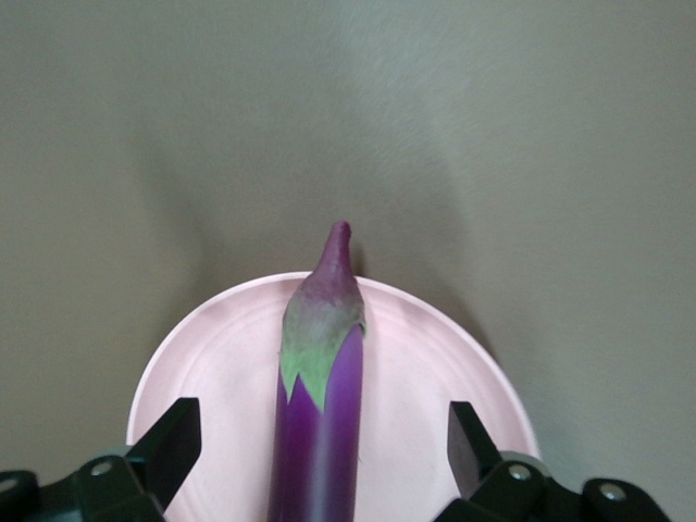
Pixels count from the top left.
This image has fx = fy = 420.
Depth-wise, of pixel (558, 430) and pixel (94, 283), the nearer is pixel (558, 430).
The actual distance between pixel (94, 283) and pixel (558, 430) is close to 0.26 m.
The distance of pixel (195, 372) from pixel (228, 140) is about 0.12 m.
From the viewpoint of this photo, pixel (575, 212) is 0.19 m away.
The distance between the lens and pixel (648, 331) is 0.19 m.
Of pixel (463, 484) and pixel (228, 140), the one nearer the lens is pixel (463, 484).
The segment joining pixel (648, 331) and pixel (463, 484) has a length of 0.12 m.
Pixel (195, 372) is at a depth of 0.22 m.
